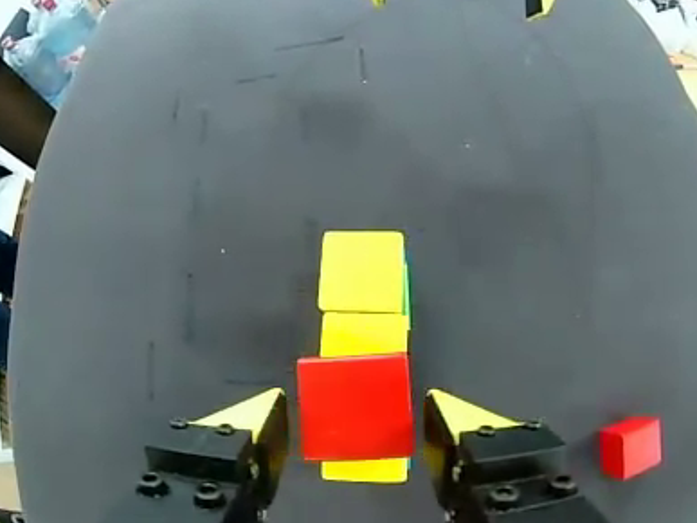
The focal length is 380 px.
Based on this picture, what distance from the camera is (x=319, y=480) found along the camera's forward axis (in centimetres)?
20.0

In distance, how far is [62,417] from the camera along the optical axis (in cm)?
22.2

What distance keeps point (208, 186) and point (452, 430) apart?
0.239 metres

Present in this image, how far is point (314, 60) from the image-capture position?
28.4 centimetres

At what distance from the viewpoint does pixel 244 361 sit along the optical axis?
0.224 meters

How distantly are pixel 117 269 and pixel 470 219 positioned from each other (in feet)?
0.842

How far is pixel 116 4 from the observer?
365 mm

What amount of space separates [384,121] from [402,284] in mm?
163

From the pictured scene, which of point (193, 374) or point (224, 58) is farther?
point (224, 58)

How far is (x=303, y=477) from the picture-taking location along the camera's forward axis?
0.201m

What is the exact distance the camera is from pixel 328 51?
286 mm

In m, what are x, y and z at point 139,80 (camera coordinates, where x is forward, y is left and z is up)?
(0.305, 0.210, 0.179)

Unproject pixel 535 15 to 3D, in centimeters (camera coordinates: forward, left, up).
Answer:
(16.3, -10.6, 13.9)

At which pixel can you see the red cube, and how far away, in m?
[353, 408], 0.099 m

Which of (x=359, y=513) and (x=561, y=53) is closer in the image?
(x=359, y=513)

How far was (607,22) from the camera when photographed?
10.85 inches

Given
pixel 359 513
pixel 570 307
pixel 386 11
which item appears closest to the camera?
pixel 359 513

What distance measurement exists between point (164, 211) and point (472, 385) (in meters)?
0.243
